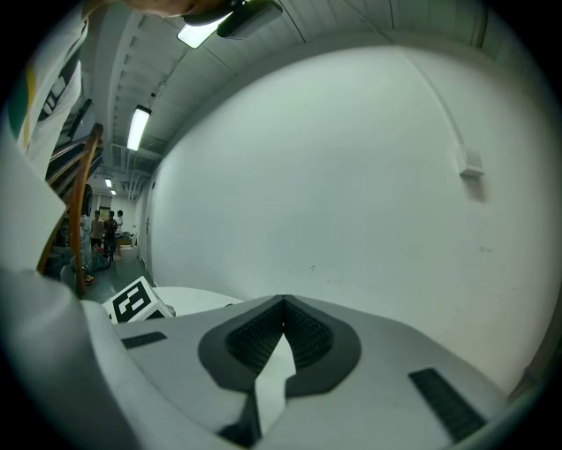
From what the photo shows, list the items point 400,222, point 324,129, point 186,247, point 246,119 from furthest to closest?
1. point 186,247
2. point 246,119
3. point 324,129
4. point 400,222

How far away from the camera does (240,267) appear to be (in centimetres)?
60.0

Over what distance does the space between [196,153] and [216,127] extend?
1.014 feet

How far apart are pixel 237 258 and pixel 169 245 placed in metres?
1.139

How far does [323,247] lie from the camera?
421 millimetres

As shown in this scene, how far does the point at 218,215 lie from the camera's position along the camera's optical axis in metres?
0.721

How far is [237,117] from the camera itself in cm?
75.3

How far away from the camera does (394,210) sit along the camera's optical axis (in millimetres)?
320

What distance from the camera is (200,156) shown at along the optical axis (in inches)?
37.78

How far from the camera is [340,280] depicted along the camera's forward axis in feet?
1.253

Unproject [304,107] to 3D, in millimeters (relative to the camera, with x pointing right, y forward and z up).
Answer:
(107, 500, 546)

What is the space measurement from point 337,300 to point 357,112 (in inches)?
26.78

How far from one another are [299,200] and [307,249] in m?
0.178

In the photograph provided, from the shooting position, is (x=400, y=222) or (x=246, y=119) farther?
(x=246, y=119)

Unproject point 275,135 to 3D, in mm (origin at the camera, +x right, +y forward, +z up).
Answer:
(-28, 566, 422)

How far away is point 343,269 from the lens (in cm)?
38.2

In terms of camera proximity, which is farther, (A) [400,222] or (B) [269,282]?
(B) [269,282]

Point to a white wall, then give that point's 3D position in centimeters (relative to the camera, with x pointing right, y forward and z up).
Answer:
(352,175), at (23.0, 39.0, 16.1)
